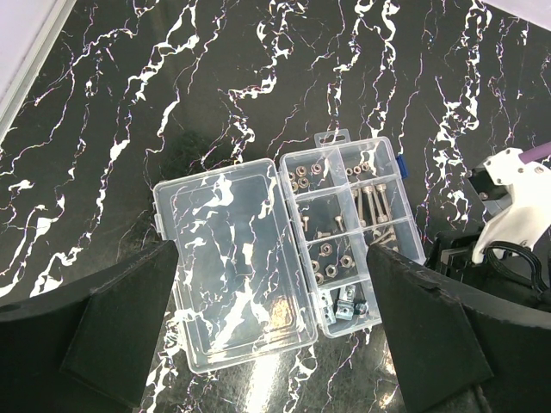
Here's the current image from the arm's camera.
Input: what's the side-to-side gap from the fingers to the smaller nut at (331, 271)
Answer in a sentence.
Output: The arm's lateral step to align the jaws with the smaller nut at (331, 271) is 0.065 m right.
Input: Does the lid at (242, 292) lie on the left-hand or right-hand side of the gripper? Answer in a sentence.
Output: To line up with the lid, the gripper must shift left.
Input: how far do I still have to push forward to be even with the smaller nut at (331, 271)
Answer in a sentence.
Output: Along the gripper's pointing direction, the smaller nut at (331, 271) lies ahead of the fingertips by 0.115 m.
